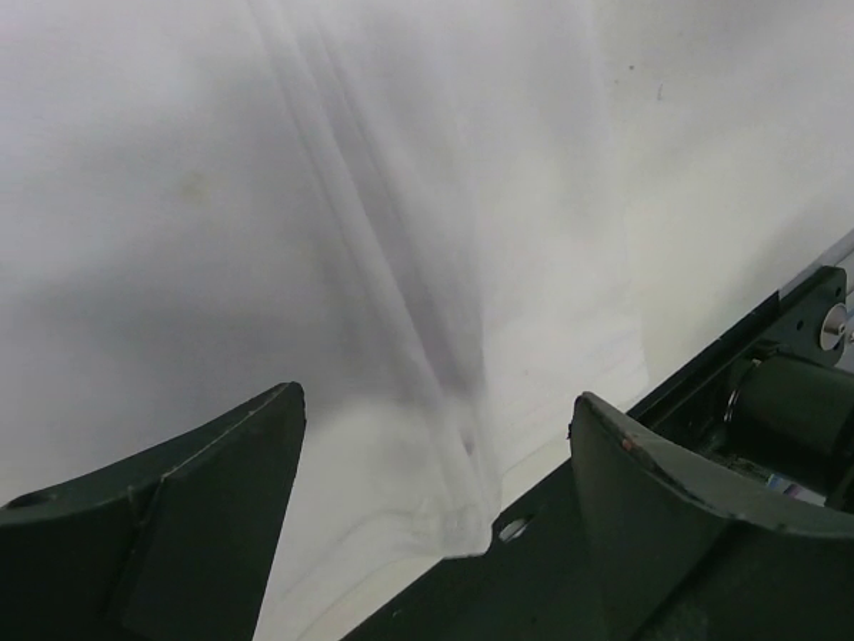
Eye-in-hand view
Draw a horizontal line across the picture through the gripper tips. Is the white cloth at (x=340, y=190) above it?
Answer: Yes.
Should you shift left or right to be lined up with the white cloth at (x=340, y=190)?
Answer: Left, as far as I can tell.
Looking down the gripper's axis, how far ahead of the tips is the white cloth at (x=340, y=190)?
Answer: I'd say 5.8 cm.
